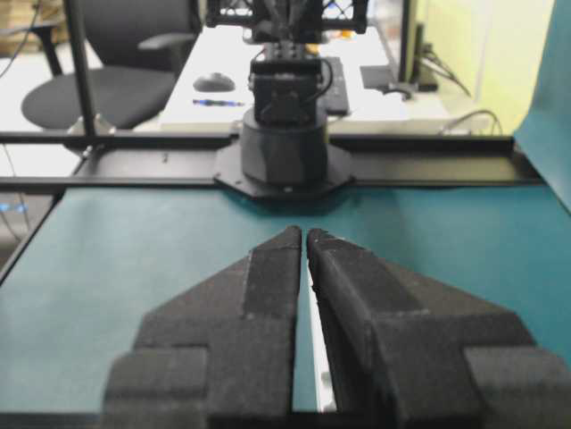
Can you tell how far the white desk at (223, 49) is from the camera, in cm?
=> ~155.6 centimeters
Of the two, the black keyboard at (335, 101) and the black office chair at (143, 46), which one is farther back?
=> The black office chair
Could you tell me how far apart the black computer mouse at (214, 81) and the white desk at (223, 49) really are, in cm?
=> ~35.2 centimeters
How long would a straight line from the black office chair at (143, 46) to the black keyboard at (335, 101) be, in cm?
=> ~104.4 centimeters
